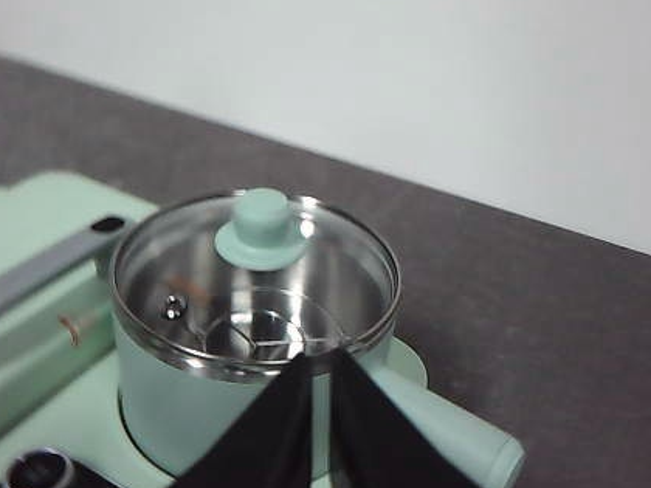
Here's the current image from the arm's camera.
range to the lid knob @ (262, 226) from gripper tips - 9in
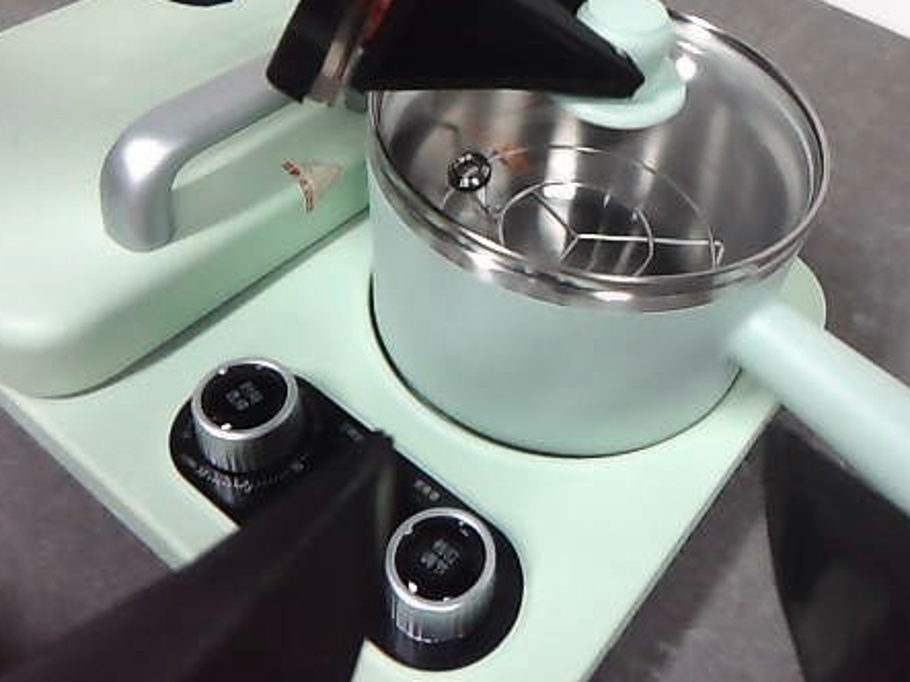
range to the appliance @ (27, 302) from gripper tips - 10in
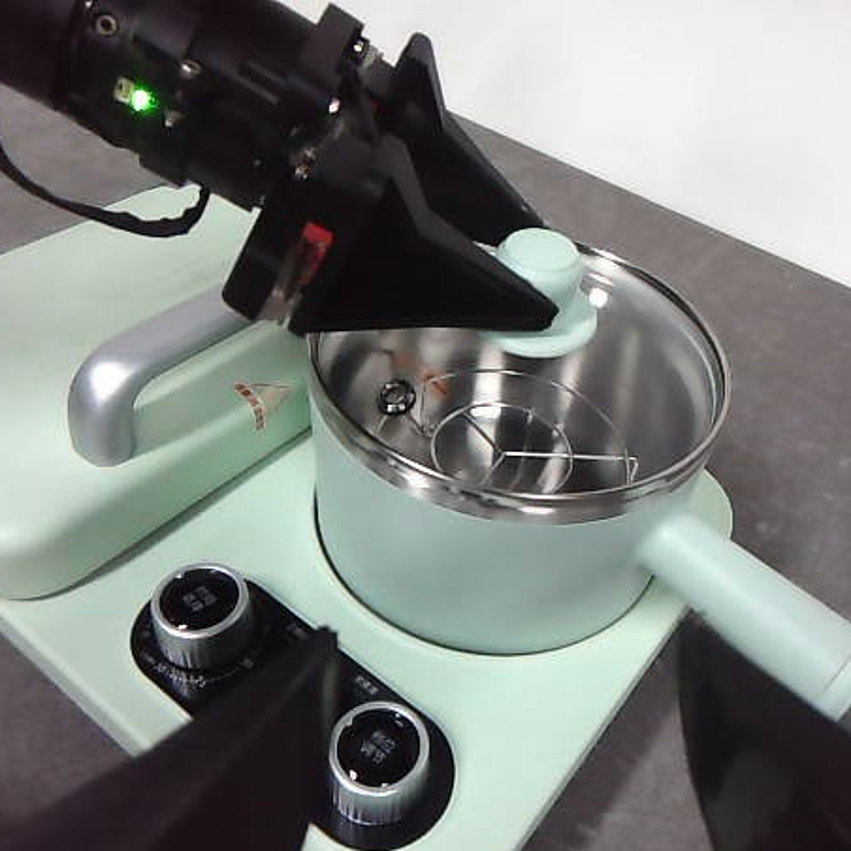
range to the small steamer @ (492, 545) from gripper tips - 6in
